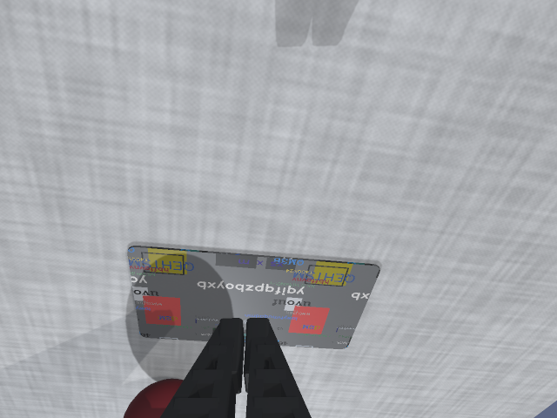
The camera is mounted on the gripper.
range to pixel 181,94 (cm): 11
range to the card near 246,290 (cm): 16
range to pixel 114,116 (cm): 11
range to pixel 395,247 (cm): 14
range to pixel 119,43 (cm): 10
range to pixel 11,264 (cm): 15
